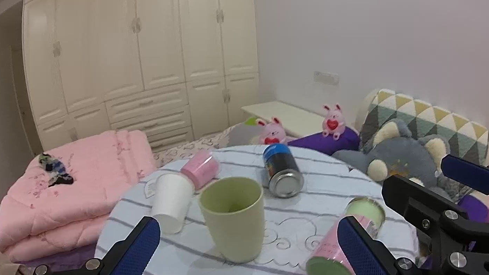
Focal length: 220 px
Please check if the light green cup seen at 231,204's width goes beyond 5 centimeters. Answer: yes
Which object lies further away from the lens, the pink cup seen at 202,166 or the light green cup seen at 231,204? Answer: pink cup
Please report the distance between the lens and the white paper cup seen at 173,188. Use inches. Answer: 13.3
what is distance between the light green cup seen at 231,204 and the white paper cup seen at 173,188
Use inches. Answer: 4.3
